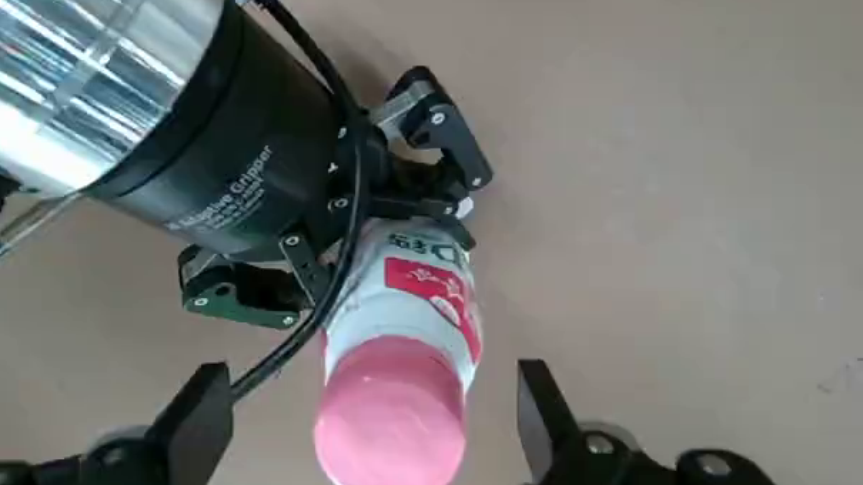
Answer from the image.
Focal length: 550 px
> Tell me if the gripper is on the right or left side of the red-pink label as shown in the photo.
left
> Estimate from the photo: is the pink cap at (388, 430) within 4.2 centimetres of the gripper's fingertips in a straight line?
Yes
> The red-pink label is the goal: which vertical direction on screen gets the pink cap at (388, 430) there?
up
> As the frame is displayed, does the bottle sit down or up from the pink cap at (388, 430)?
up
